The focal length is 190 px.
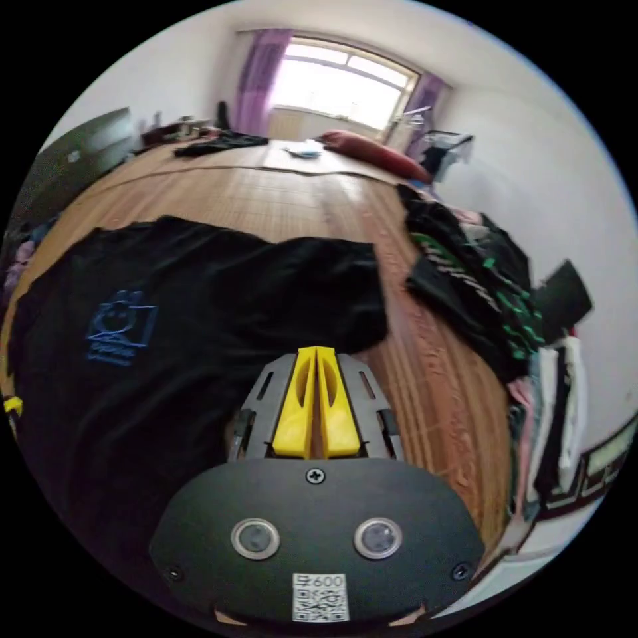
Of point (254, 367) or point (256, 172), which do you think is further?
point (256, 172)

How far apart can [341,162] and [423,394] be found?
1046 mm

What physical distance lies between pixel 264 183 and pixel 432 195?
1.066 meters

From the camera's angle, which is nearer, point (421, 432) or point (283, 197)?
point (421, 432)

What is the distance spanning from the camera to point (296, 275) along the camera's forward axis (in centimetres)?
30.0

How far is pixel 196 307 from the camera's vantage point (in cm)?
24.1

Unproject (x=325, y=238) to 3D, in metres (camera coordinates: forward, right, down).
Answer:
(0.349, 0.011, -0.173)

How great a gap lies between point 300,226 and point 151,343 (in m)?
0.363

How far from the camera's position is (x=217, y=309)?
0.247 meters

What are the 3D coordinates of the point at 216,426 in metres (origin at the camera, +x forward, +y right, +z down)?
(0.170, -0.112, 0.107)

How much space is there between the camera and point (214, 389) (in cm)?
18.7

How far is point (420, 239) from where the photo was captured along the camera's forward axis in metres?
0.417

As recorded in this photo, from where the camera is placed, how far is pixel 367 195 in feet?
1.720

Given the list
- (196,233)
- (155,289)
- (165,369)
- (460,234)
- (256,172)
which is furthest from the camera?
(256,172)

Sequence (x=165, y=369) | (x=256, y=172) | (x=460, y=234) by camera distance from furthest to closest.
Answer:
(x=256, y=172), (x=460, y=234), (x=165, y=369)

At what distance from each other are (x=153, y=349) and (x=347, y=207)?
1.771 feet

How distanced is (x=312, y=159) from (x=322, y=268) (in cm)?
84.8

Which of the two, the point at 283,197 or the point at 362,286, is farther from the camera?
the point at 283,197

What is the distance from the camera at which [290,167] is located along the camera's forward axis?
599 mm

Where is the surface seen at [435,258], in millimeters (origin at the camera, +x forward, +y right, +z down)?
(386, 279, -163)

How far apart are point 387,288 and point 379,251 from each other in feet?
0.342

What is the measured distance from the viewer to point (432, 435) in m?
0.198

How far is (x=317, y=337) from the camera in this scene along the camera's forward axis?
253mm
